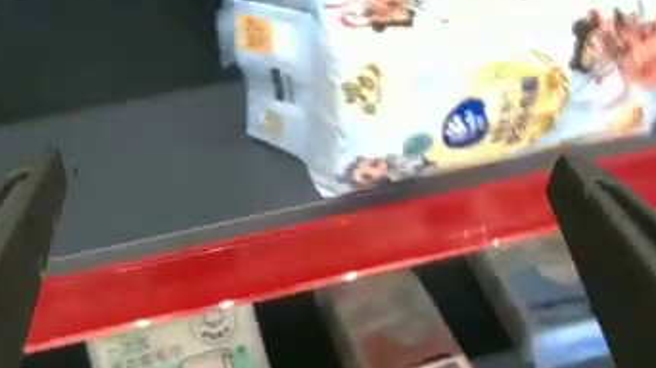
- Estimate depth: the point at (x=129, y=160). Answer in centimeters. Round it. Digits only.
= 38
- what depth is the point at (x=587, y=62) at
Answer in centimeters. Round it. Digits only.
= 33
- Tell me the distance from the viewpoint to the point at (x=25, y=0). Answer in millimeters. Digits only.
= 506
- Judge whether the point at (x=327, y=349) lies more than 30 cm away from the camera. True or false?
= true
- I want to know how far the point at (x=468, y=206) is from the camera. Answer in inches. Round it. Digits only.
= 14
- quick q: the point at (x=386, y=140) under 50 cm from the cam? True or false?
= true
